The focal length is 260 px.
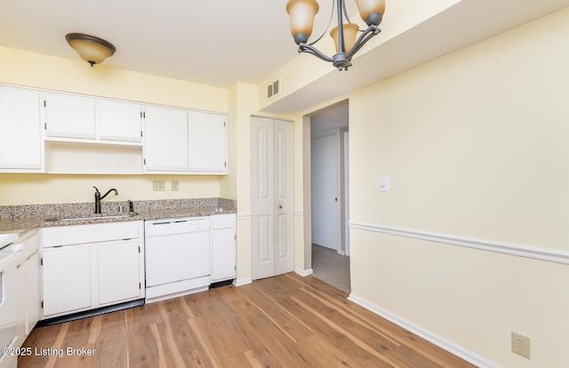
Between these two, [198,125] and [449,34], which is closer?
[449,34]

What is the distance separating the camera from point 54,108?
246 centimetres

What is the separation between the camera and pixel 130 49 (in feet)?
7.80

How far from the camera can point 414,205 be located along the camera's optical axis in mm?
2100

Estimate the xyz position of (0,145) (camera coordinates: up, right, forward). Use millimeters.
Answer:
(340, -2499, 2271)

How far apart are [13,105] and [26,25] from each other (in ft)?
2.44

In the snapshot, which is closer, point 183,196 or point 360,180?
point 360,180

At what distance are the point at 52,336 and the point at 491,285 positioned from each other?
3.26 m

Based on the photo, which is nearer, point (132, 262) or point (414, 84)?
point (414, 84)

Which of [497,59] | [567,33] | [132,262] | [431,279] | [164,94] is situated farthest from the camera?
[164,94]

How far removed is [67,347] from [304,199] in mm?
2656

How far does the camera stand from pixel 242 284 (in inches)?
123

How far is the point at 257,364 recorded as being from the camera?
175cm

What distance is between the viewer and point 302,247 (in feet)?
11.4

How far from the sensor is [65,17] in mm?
1921

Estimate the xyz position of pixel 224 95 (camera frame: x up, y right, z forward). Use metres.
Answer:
(1.16, -0.79, 3.40)

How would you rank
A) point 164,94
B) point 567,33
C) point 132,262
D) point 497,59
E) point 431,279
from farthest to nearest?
1. point 164,94
2. point 132,262
3. point 431,279
4. point 497,59
5. point 567,33

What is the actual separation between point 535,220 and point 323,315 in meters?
1.72

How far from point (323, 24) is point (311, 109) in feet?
4.18

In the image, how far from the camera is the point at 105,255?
241 centimetres

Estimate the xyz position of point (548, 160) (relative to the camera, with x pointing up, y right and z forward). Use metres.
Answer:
(0.13, 1.47, 1.43)

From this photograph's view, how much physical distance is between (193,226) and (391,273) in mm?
2068

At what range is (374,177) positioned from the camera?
243 centimetres
